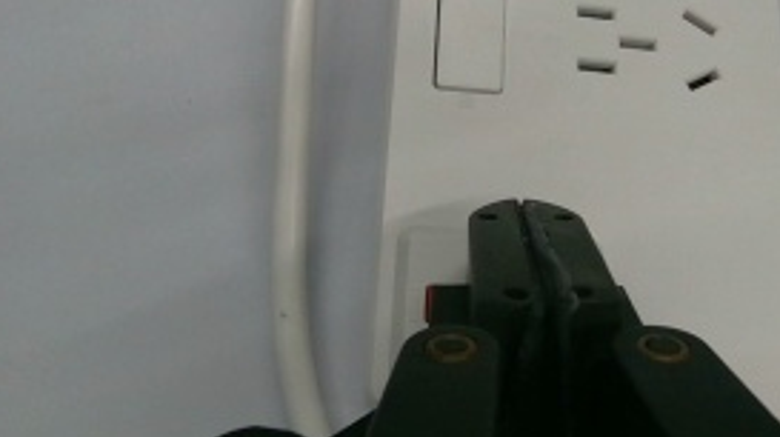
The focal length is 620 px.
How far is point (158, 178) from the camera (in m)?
0.14
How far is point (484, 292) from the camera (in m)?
0.08
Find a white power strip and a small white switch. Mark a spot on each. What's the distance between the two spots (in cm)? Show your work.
White power strip: pixel (592, 95), depth ≈ 12.7 cm
Small white switch: pixel (470, 32), depth ≈ 12.7 cm
Offset across the image ≈ 2.8 cm
Depth offset = 12.7 - 12.7 = 0.0 cm
Distance = √(offset across the image² + depth offset²) = √(2.8² + 0.0²) = 2.8 cm
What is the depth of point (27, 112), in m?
0.14
